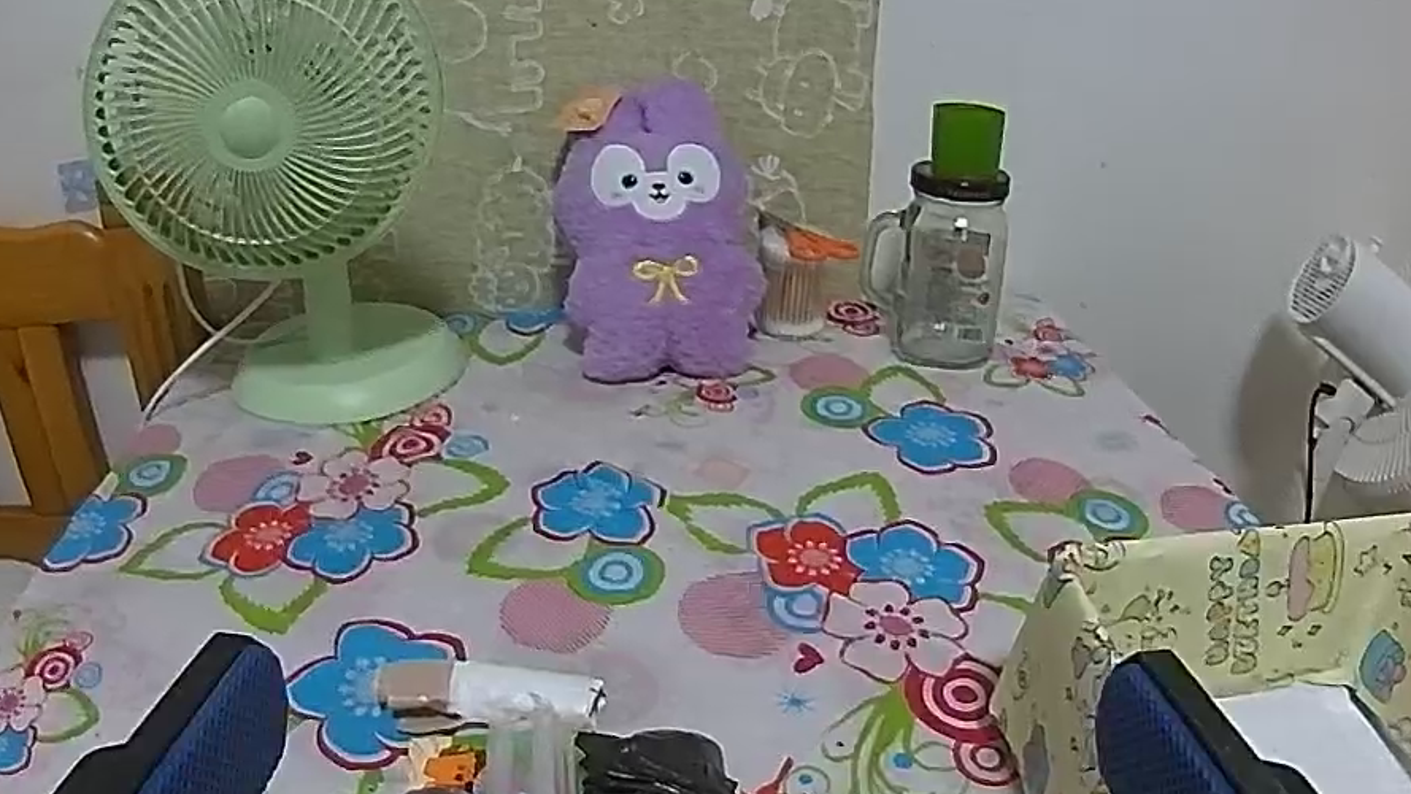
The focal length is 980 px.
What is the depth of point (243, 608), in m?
0.441
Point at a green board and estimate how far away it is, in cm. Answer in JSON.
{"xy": [492, 75], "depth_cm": 72.3}
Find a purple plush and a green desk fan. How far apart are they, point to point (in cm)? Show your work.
Purple plush: at (661, 253), depth: about 66.6 cm
Green desk fan: at (270, 167), depth: about 50.3 cm
Difference across the image: about 21.7 cm
Depth difference = 66.6 - 50.3 = 16.3 cm
Distance = sqrt(difference across the image^2 + depth difference^2) = sqrt(21.7^2 + 16.3^2) = 27.1 cm
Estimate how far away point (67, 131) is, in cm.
68.6
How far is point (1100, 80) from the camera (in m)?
0.775
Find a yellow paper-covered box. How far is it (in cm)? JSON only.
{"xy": [1297, 618], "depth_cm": 35.1}
